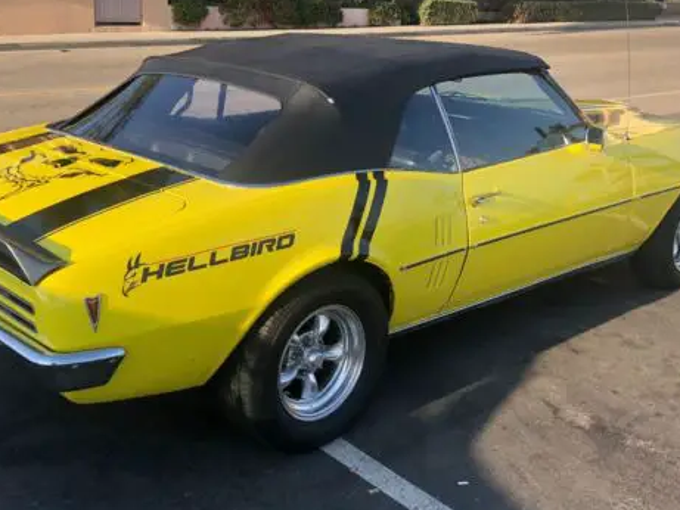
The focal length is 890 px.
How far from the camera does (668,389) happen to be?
13.7 feet

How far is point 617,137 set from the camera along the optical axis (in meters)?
4.94

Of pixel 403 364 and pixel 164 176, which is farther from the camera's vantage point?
pixel 403 364

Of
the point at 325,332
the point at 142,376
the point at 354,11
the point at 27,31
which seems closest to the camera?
the point at 142,376

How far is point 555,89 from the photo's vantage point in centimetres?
466

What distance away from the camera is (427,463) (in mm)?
3422

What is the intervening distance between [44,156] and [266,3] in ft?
74.6

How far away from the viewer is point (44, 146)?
3820 mm

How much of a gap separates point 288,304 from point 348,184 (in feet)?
1.76

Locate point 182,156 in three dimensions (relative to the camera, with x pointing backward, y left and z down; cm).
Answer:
(-353, 63, -39)

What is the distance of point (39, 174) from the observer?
341 centimetres

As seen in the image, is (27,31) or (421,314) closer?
(421,314)

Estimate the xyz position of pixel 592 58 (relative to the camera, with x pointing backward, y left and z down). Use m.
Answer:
(-19.53, -5.40, -4.22)

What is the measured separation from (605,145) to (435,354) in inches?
55.5

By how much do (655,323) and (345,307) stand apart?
7.54 feet

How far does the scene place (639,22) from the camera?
34301mm

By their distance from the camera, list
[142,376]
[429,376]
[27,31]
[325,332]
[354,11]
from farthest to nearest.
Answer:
[354,11] → [27,31] → [429,376] → [325,332] → [142,376]

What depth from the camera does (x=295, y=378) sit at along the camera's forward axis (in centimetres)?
344

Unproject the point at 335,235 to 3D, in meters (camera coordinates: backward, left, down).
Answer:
(-3.27, 0.02, -0.07)

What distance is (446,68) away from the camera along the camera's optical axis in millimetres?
3987

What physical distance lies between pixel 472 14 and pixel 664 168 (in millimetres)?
26528

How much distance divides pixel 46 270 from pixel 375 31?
24.1m

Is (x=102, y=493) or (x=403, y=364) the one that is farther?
(x=403, y=364)
